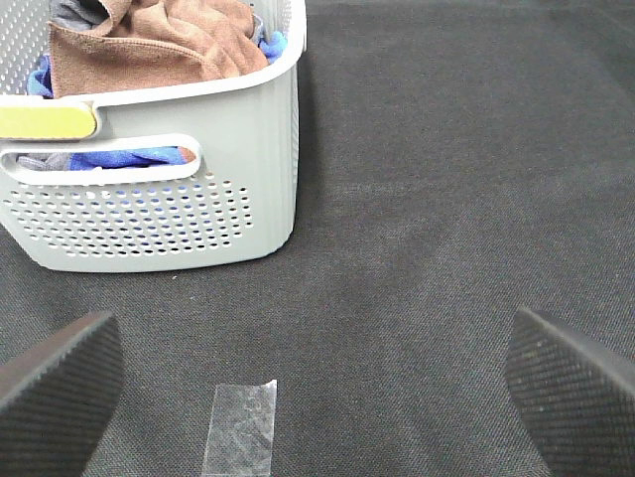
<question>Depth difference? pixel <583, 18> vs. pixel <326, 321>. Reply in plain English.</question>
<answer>29.7 centimeters farther.</answer>
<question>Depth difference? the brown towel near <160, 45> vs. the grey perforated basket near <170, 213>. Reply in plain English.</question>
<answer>6.7 centimeters farther.</answer>
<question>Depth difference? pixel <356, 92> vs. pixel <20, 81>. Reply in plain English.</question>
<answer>13.4 centimeters farther.</answer>
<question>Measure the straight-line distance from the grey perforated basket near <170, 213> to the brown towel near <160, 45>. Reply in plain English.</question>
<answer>Just about 16.2 centimeters.</answer>
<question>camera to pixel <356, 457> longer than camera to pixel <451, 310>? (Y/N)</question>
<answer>N</answer>
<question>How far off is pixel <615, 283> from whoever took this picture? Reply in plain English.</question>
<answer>Close to 40.8 centimeters.</answer>
